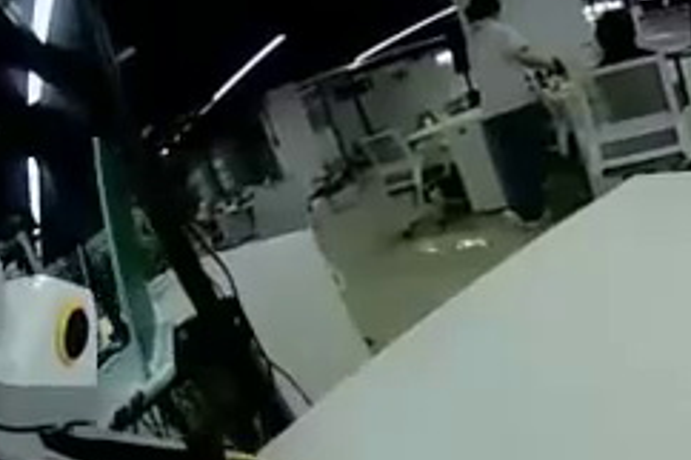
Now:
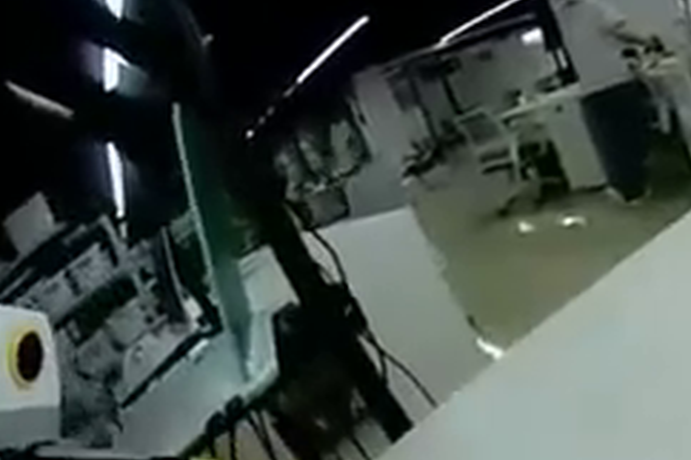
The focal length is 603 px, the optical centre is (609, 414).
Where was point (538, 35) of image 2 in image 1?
[449, 57]
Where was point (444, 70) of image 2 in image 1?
[356, 90]
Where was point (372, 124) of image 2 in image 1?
[285, 144]
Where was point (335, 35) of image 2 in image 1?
[252, 53]
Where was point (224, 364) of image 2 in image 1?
[130, 367]
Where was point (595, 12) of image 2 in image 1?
[500, 36]
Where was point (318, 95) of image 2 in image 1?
[233, 113]
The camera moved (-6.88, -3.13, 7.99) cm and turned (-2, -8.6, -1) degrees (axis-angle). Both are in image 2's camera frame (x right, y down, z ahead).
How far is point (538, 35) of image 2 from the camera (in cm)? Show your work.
Same point in image 1: (449, 57)
Lens distortion: too large to triangulate
Estimated depth ~ 457.3 cm
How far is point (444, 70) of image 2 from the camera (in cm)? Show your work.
Same point in image 1: (356, 90)
Lens distortion: too large to triangulate
Estimated depth ~ 463.2 cm
